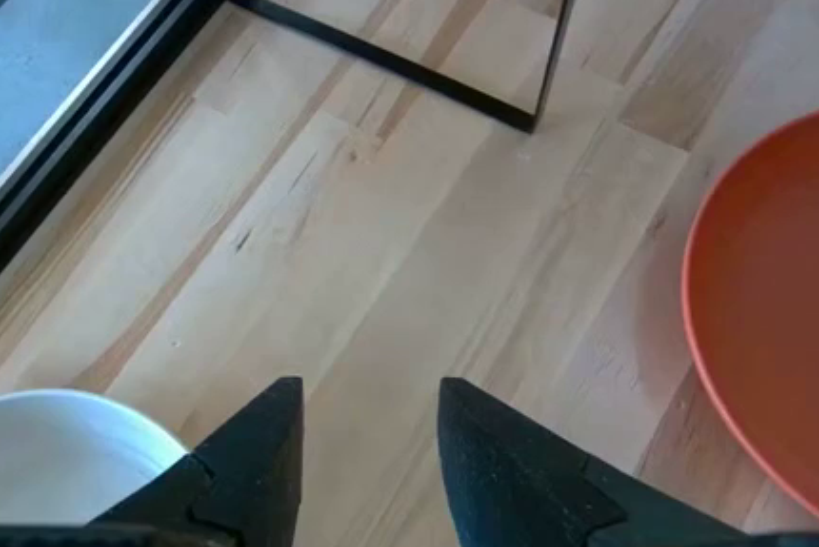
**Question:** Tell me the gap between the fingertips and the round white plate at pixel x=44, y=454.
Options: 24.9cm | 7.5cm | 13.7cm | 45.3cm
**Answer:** 24.9cm

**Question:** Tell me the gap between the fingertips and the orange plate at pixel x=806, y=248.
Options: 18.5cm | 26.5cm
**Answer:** 26.5cm

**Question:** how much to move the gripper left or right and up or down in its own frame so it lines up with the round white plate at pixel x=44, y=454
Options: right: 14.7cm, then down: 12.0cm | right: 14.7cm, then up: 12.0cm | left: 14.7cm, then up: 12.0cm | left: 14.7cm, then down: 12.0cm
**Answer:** left: 14.7cm, then down: 12.0cm

